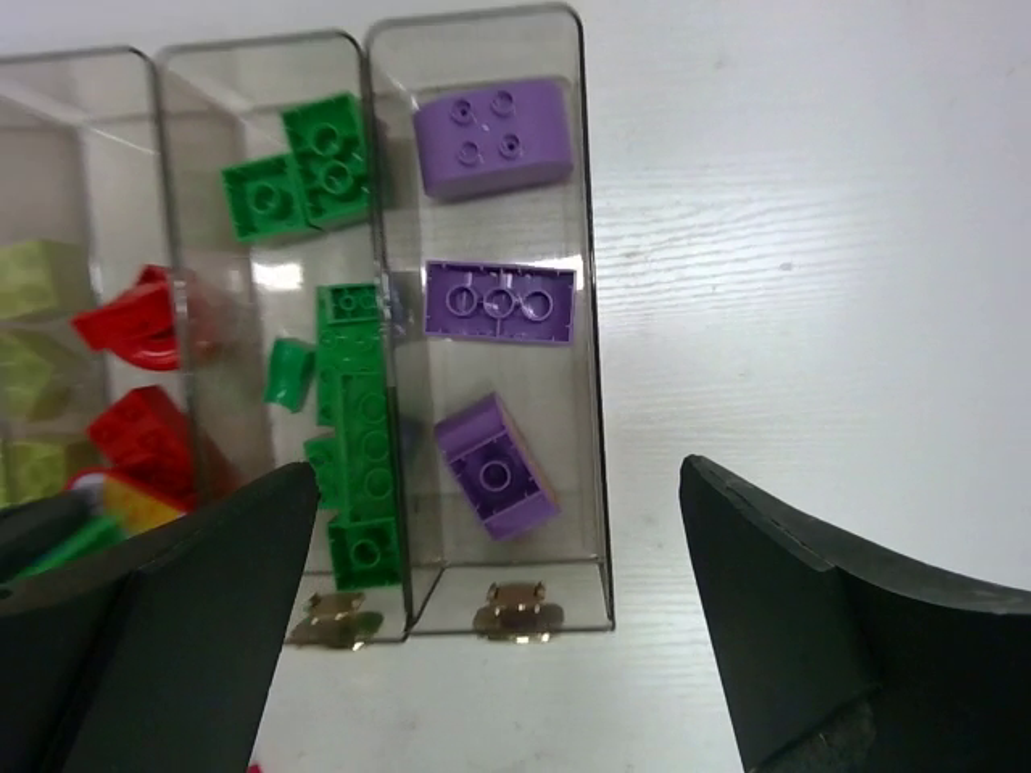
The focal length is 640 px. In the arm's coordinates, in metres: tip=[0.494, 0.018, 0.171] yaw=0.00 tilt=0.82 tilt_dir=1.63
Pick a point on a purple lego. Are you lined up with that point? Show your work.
Purple lego: at (488, 140)
Spot straight below the gripper: (528, 415)
Offset right in the picture: about -0.012 m
Offset up in the picture: about 0.110 m
Picture right, in the arm's axes = (cos(yaw), sin(yaw)) = (cos(0.00), sin(0.00)) = (1.000, 0.000)
Picture up, in the arm's axes = (-sin(yaw), cos(yaw)) = (0.000, 1.000)
Move = offset right * picture right + offset up * picture up = -0.012 * (1.000, 0.000) + 0.110 * (0.000, 1.000) = (-0.012, 0.110) m
Target = tip + move = (0.494, 0.018) + (-0.012, 0.110) = (0.482, 0.128) m
Length of the move = sqrt((-0.012)^2 + 0.110^2) = 0.111 m
Lined up (within 0.02 m)? 0.111 >= 0.02, so no
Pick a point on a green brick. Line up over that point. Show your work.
Green brick: at (263, 189)
Spot straight below the gripper: (528, 415)
Offset right in the picture: about -0.111 m
Offset up in the picture: about 0.100 m
Picture right, in the arm's axes = (cos(yaw), sin(yaw)) = (cos(0.00), sin(0.00)) = (1.000, 0.000)
Picture up, in the arm's axes = (-sin(yaw), cos(yaw)) = (0.000, 1.000)
Move = offset right * picture right + offset up * picture up = -0.111 * (1.000, 0.000) + 0.100 * (0.000, 1.000) = (-0.111, 0.100) m
Target = tip + move = (0.494, 0.018) + (-0.111, 0.100) = (0.383, 0.118) m
Length of the move = sqrt((-0.111)^2 + 0.100^2) = 0.149 m
Lined up already (within 0.02 m)? 0.149 >= 0.02, so no
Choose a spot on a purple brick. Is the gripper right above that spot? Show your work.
Purple brick: at (521, 305)
Spot straight below the gripper: (528, 415)
Offset right in the picture: about -0.001 m
Offset up in the picture: about 0.049 m
Picture right, in the arm's axes = (cos(yaw), sin(yaw)) = (cos(0.00), sin(0.00)) = (1.000, 0.000)
Picture up, in the arm's axes = (-sin(yaw), cos(yaw)) = (0.000, 1.000)
Move = offset right * picture right + offset up * picture up = -0.001 * (1.000, 0.000) + 0.049 * (0.000, 1.000) = (-0.001, 0.049) m
Target = tip + move = (0.494, 0.018) + (-0.001, 0.049) = (0.493, 0.067) m
Length of the move = sqrt((-0.001)^2 + 0.049^2) = 0.049 m
Lined up (within 0.02 m)? 0.049 >= 0.02, so no
